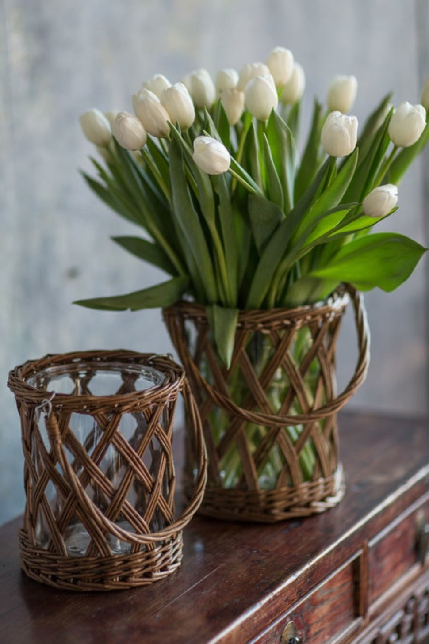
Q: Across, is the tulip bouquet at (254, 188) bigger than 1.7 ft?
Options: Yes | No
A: No
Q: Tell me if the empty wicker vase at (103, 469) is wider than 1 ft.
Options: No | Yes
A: No
